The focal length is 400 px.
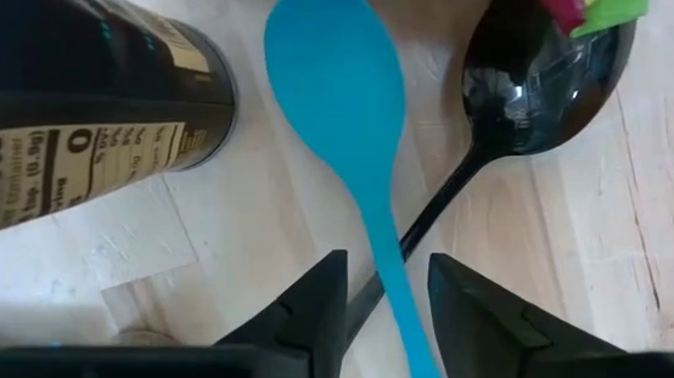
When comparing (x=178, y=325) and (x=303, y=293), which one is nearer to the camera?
(x=303, y=293)

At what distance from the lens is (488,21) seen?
110mm

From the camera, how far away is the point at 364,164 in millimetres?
120

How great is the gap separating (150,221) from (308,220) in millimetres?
59

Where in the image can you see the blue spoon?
[342, 114]

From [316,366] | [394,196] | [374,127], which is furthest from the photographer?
[394,196]

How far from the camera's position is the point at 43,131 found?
0.064 meters

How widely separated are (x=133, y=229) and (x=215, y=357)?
0.431 ft

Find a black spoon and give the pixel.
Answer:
(535,71)

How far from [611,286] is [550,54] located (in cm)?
8.7

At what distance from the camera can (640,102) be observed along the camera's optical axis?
4.78 inches

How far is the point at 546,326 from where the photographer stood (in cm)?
6.2

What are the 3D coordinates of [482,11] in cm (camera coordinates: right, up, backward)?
(4.5, 5.5, -12.2)

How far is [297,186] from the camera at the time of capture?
13.9cm

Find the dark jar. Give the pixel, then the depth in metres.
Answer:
(79, 102), 0.070 metres

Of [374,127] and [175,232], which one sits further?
[175,232]

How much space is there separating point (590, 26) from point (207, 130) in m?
0.098

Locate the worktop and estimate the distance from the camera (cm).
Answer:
[645,224], 12.8 cm

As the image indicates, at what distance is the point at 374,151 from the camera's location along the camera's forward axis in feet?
0.387

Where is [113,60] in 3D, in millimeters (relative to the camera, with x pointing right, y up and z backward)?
(-42, 24, -77)

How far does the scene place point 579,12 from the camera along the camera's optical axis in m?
0.075
